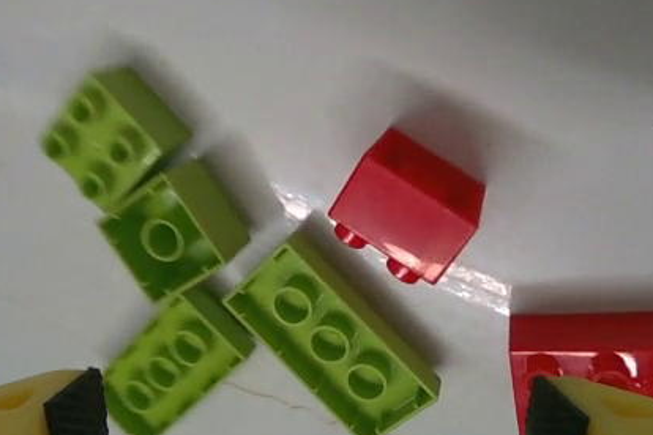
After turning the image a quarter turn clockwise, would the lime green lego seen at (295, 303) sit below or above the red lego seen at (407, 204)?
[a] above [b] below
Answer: [a]
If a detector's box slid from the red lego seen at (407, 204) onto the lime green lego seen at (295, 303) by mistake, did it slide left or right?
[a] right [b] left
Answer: [b]
